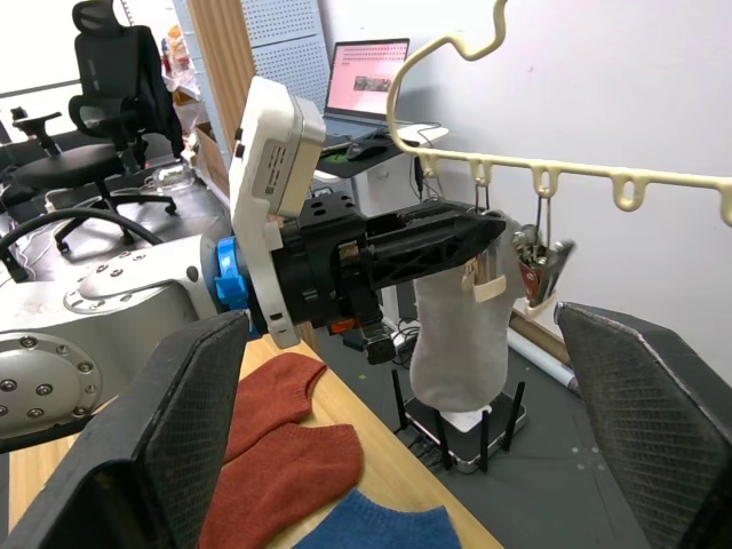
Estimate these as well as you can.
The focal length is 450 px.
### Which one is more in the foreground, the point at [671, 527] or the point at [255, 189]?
The point at [671, 527].

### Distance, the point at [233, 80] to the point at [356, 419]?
34.0 cm.

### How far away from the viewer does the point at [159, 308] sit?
19.0 cm.

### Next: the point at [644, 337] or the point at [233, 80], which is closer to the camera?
The point at [644, 337].

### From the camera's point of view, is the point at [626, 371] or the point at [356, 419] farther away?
The point at [356, 419].

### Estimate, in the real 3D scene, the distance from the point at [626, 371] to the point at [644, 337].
0.7 cm.

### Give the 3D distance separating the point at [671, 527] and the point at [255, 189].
15.5 cm.

